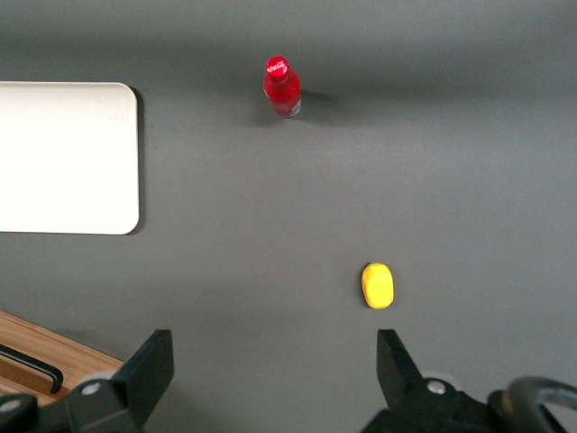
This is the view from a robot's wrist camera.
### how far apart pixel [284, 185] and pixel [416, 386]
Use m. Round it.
Straight line: 0.52m.

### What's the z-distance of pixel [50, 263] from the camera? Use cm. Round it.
Depth: 63cm.

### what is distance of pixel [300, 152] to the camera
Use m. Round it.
0.60m, roughly.

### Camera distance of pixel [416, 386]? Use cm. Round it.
Depth: 10cm.

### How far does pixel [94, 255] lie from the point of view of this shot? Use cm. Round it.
Looks like 63cm.

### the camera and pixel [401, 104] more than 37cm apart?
Yes.

